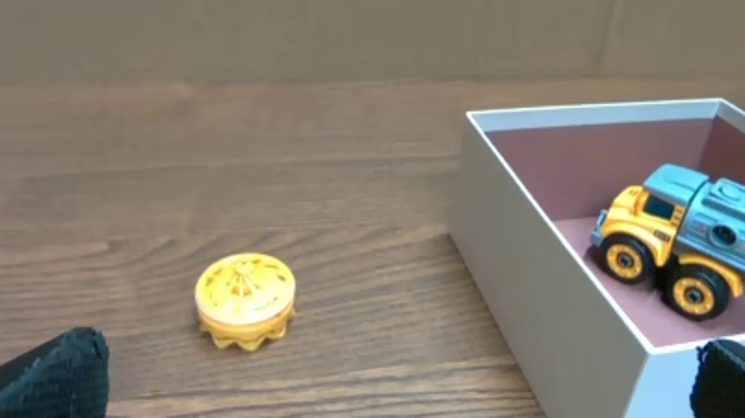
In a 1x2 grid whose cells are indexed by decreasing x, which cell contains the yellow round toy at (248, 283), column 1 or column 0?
column 1
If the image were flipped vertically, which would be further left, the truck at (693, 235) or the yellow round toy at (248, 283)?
the yellow round toy
